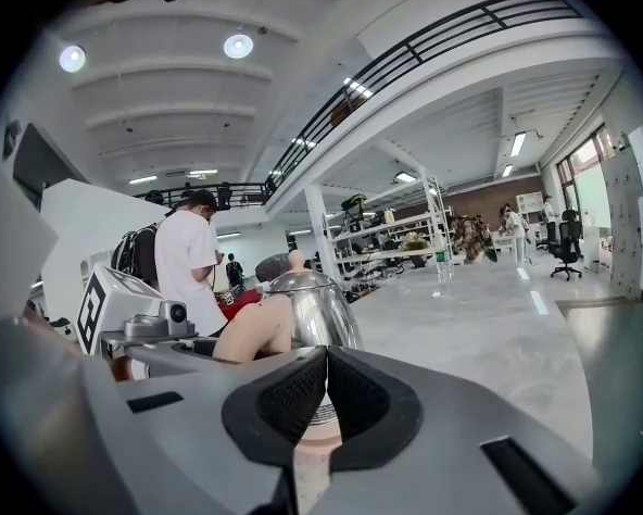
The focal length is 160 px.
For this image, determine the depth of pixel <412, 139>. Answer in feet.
approximately 8.1 feet
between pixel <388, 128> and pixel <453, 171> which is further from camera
pixel <453, 171>
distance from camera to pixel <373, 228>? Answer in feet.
approximately 7.7 feet
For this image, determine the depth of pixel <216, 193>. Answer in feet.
approximately 14.5 feet
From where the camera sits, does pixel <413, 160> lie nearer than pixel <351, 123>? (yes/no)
no
